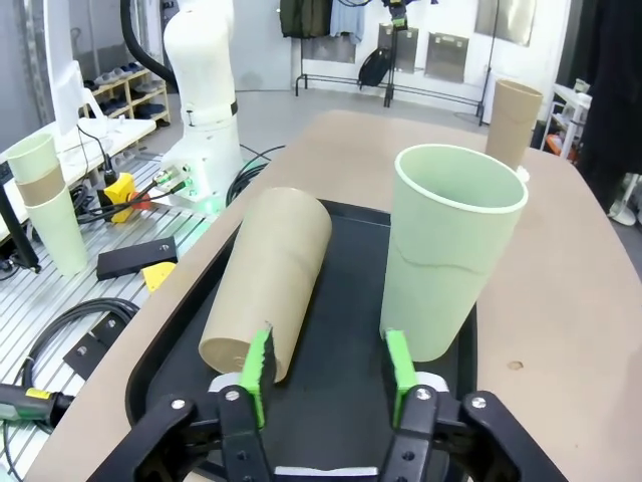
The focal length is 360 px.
Q: Checking: how far is the surface at [125, 340] from my camera right now in cm?
A: 29
Q: Give me the range from the camera to the surface at [88, 305]. Report lengths in cm.
A: 49
Q: Please compare the surface at [619, 157] and the surface at [560, 283] and say which is nearer to the camera.
A: surface at [560, 283]
Q: Farther one, the surface at [514, 107] or the surface at [80, 163]?
A: surface at [80, 163]
Q: Determine the distance from the surface at [560, 283] to the surface at [514, 107]. Report lengths in cm.
A: 30
Q: What's the camera depth reading for the surface at [274, 129] in cm?
A: 295
